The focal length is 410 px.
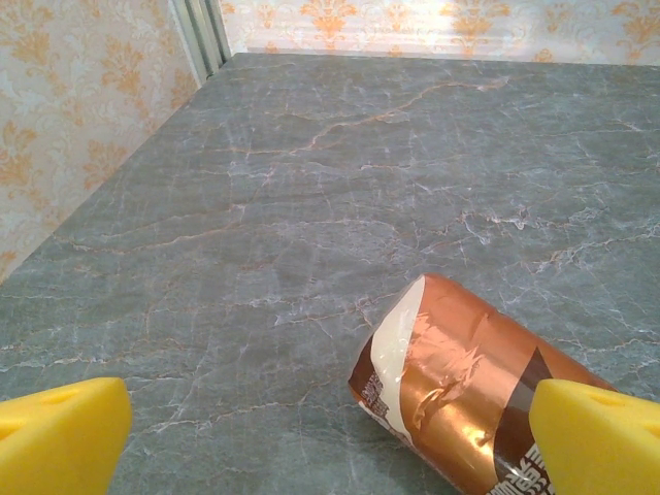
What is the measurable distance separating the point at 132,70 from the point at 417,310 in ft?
1.276

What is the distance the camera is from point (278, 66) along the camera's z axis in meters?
0.418

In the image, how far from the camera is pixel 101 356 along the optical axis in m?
0.207

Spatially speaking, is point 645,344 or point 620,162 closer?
point 645,344

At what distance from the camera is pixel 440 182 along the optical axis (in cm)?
27.0

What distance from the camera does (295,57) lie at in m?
0.429

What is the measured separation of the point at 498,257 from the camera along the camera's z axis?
0.731 ft

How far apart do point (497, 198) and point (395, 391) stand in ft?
0.562

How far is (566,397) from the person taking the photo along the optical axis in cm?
8.1

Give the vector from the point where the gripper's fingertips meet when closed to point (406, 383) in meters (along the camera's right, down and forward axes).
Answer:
(0.024, 0.007, 0.032)

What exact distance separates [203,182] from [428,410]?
0.234m

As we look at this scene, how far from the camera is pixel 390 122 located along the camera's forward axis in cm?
32.5

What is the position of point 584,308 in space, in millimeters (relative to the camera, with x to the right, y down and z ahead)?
(126, 29, 196)

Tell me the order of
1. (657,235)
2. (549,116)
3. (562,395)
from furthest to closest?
1. (549,116)
2. (657,235)
3. (562,395)

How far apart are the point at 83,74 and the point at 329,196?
0.814 feet

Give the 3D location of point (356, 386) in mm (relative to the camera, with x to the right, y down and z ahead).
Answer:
(11, 48, 142)

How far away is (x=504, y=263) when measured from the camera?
0.720 ft

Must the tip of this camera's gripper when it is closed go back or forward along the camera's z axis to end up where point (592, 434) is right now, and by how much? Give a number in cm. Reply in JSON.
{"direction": "back", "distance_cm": 2.0}

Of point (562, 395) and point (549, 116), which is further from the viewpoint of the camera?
point (549, 116)

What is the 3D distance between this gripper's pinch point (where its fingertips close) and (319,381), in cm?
9.6

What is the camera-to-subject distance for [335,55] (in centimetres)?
42.1

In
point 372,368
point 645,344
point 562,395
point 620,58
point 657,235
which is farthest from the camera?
point 620,58

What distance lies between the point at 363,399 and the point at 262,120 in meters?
0.272

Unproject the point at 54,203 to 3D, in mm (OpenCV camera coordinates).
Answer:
(-227, -37, 336)

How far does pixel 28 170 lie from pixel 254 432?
28.0 cm

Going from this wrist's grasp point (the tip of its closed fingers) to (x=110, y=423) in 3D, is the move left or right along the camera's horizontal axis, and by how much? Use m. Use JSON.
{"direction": "left", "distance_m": 0.048}

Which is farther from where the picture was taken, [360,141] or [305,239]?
[360,141]
